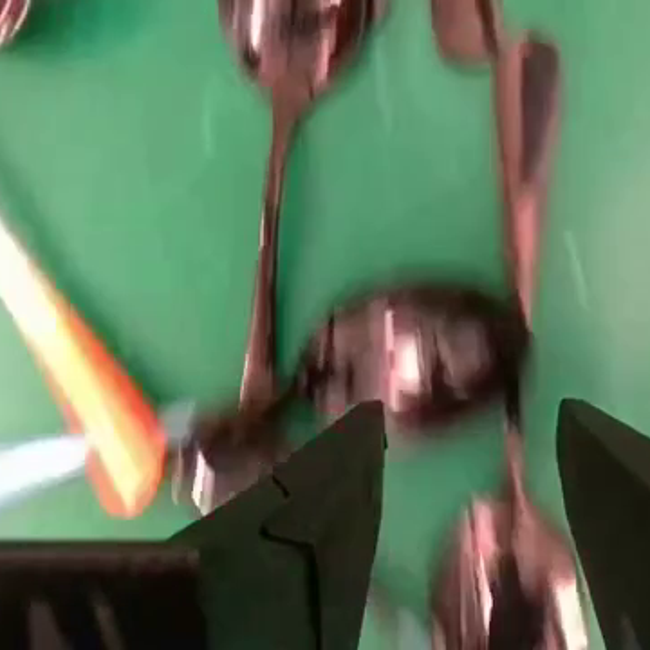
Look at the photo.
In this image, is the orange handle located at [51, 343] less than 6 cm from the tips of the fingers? no
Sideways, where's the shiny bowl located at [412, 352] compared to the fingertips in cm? left: 1.0 cm
